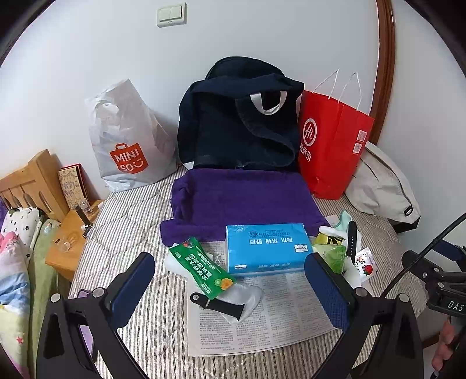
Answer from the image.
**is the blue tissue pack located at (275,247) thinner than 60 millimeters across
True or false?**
false

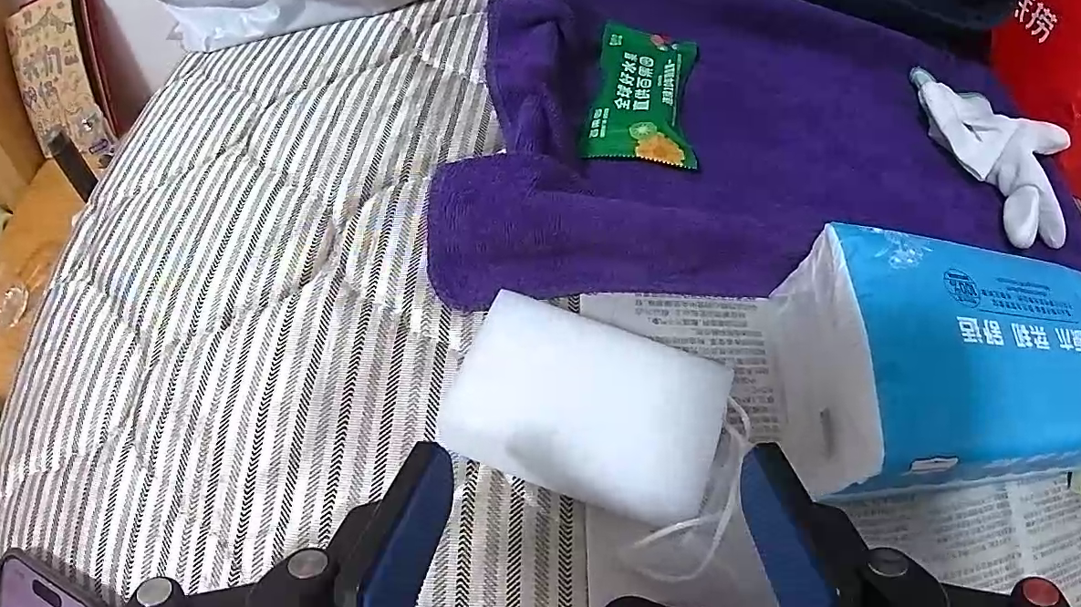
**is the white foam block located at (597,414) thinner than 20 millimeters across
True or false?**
false

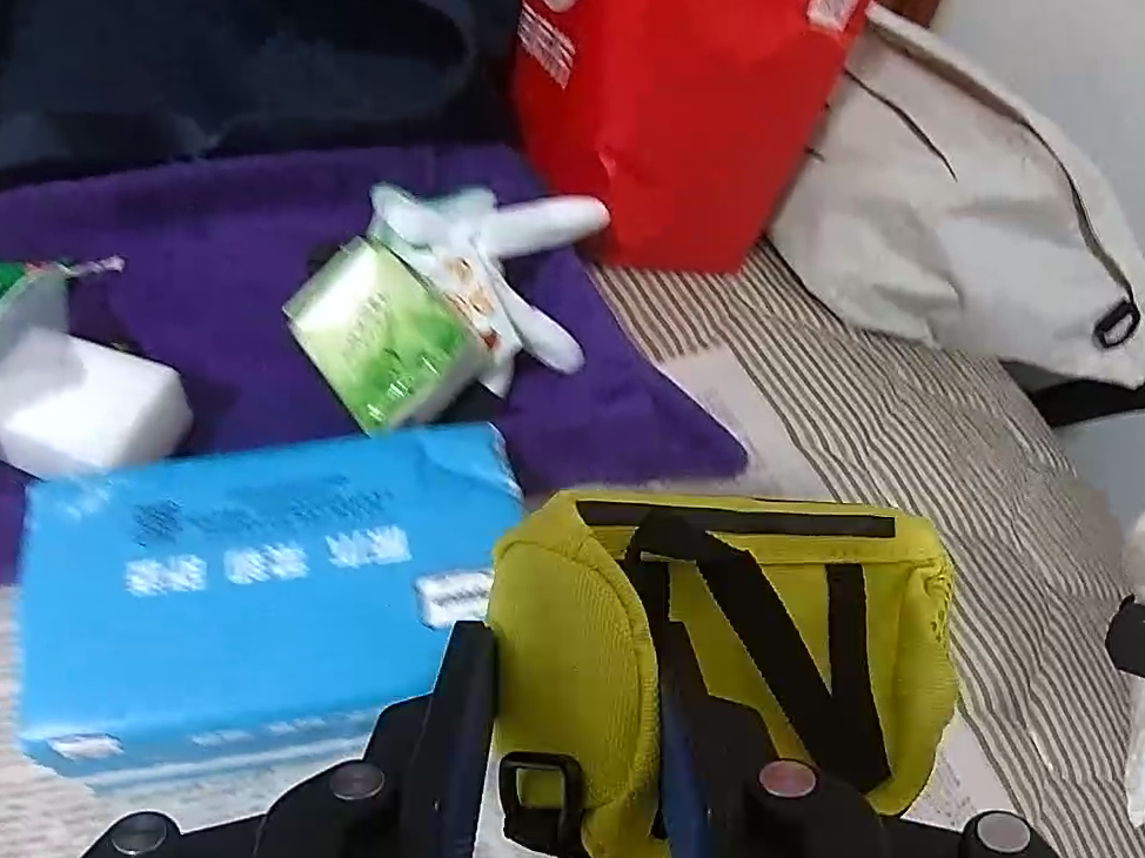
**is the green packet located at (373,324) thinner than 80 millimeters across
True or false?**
true

